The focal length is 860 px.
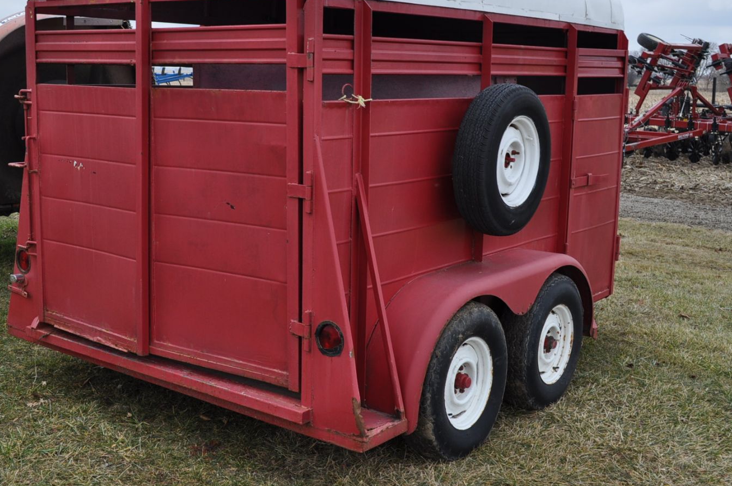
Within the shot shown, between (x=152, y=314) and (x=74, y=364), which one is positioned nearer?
(x=152, y=314)

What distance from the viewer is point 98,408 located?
4.95m

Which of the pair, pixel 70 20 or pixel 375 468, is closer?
pixel 375 468

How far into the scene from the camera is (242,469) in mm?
4312

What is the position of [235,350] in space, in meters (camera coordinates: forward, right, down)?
(4.26, -0.65, 0.54)

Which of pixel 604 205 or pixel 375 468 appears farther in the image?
pixel 604 205

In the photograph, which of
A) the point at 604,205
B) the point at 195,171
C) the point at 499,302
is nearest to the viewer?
the point at 195,171

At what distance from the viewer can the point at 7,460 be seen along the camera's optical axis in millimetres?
4221

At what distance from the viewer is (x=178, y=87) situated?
432cm

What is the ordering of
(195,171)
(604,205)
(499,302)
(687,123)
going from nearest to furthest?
(195,171), (499,302), (604,205), (687,123)

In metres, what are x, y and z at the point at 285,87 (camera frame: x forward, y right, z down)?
(4.85, -0.46, -0.89)

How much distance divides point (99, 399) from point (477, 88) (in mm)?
2939

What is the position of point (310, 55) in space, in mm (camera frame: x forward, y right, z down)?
(3729, -244, -822)

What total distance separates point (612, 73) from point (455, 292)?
2651mm

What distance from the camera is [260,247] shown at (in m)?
4.09

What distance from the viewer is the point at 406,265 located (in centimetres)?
454

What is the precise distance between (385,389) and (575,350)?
1967 millimetres

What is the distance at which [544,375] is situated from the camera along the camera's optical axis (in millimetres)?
5377

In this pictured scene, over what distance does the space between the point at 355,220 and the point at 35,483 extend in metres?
1.97

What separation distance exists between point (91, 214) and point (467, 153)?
208 cm

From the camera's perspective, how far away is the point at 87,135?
4628 mm

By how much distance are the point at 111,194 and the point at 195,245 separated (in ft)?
2.02

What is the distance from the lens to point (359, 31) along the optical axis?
4015 millimetres
